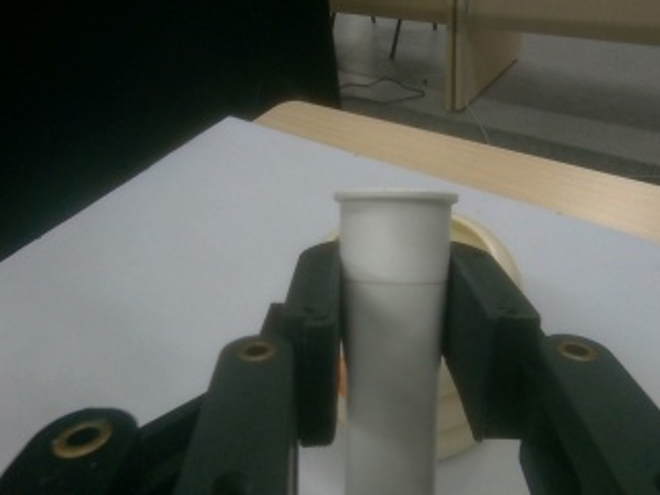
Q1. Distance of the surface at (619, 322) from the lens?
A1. Approximately 26.7 cm

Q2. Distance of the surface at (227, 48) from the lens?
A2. Approximately 114.6 cm

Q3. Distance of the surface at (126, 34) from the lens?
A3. Approximately 91.8 cm

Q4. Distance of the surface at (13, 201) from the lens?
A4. Approximately 80.9 cm

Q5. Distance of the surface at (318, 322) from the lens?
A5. Approximately 7.0 cm

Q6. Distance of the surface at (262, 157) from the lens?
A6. Approximately 47.9 cm

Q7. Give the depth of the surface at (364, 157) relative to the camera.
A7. Approximately 44.6 cm

